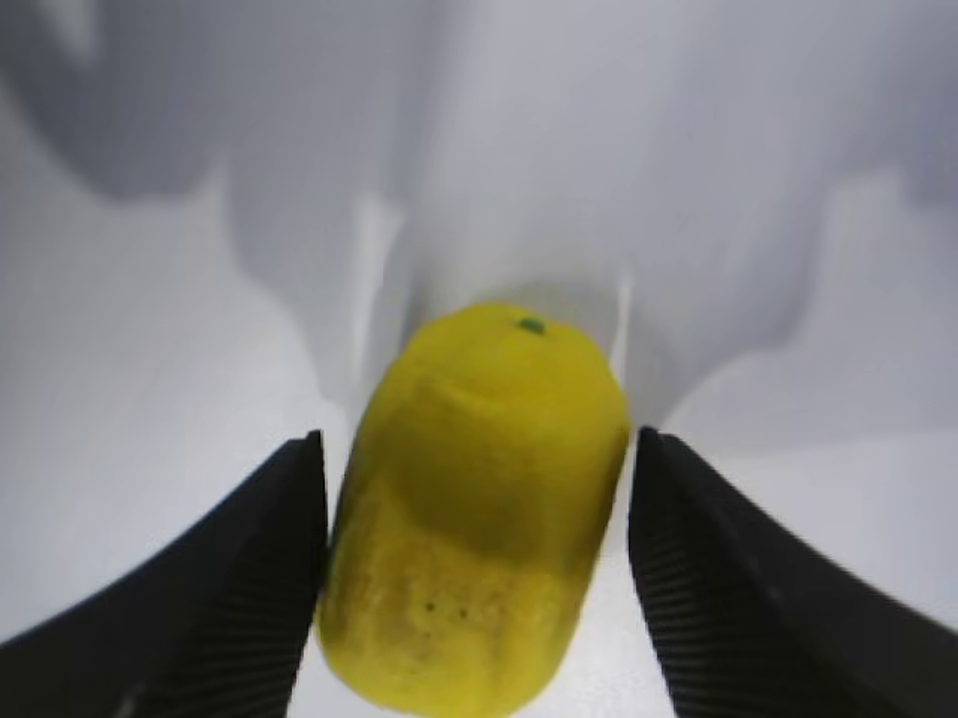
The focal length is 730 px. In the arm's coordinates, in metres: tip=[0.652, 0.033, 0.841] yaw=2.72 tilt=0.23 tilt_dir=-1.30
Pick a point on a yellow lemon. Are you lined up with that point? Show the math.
Yellow lemon: pixel (472, 510)
Where the gripper would land: (475, 486)
Gap right in the picture ~ 0.001 m
Gap up in the picture ~ 0.004 m
Picture right, in the arm's axes = (cos(yaw), sin(yaw)) = (cos(2.72), sin(2.72)) = (-0.912, 0.409)
Picture up, in the arm's axes = (-sin(yaw), cos(yaw)) = (-0.409, -0.912)
Move = gap right * picture right + gap up * picture up = 0.001 * (-0.912, 0.409) + 0.004 * (-0.409, -0.912) = (-0.003, -0.003) m
Target = tip + move = (0.652, 0.033) + (-0.003, -0.003) = (0.649, 0.030) m
Distance to move = sqrt((-0.003)**2 + (-0.003)**2) = 0.004 m
Lined up (within 0.02 m)? 0.004 < 0.02, so yes
